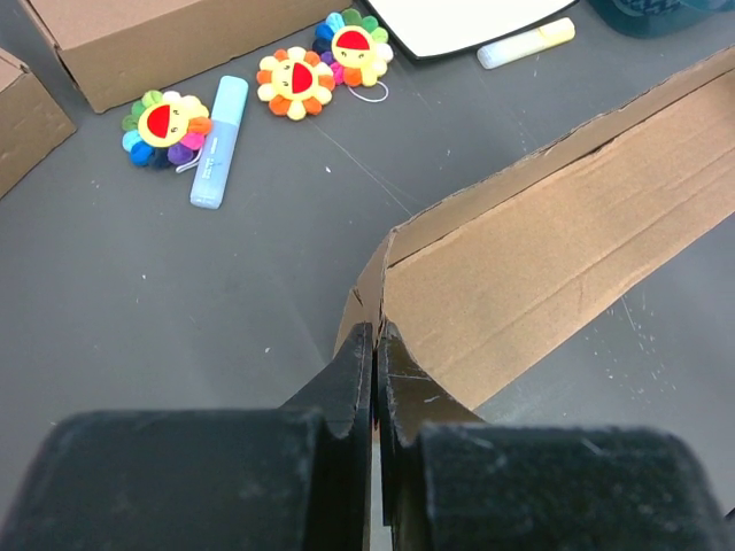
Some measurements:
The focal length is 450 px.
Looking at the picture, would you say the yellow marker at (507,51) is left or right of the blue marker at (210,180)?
right
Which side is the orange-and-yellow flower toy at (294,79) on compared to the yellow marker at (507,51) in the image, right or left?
left
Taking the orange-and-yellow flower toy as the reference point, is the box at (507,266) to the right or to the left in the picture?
right
